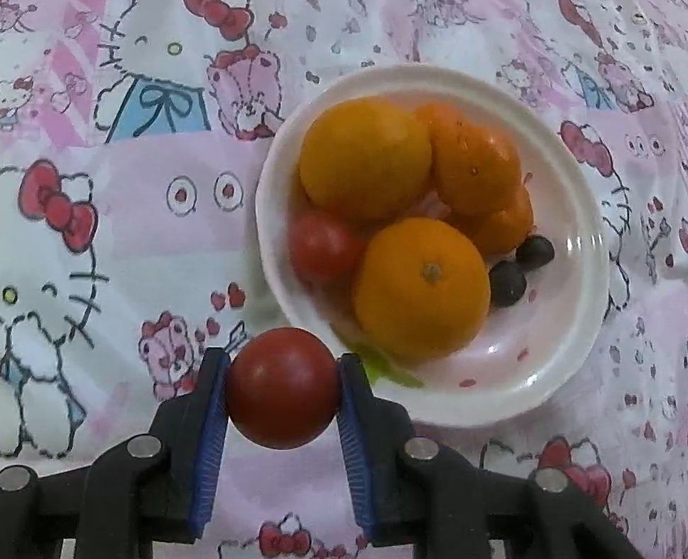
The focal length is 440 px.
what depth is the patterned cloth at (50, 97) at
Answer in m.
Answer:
Approx. 0.172 m.
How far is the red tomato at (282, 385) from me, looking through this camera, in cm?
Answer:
Approx. 10.2 cm.
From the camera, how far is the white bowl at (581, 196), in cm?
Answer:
Approx. 23.6 cm.
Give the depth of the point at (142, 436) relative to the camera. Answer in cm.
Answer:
Approx. 7.7 cm.
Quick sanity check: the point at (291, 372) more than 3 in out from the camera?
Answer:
Yes.
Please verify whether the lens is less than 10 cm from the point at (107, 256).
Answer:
No.
